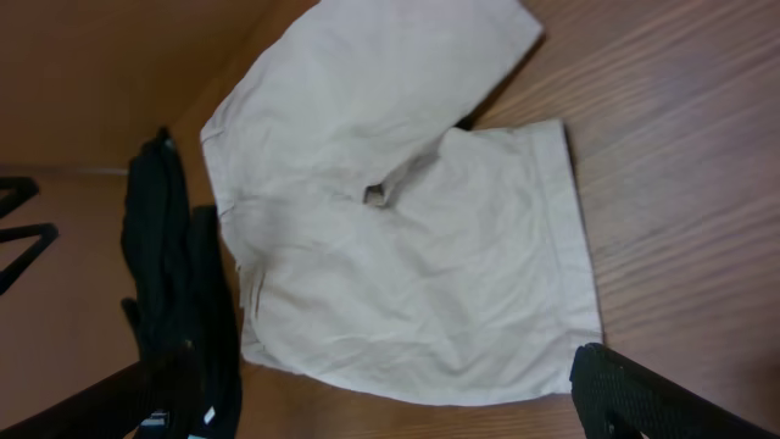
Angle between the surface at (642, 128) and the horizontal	0 degrees
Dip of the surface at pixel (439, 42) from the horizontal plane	2 degrees
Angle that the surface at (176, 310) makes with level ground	7 degrees
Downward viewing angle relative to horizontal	52 degrees
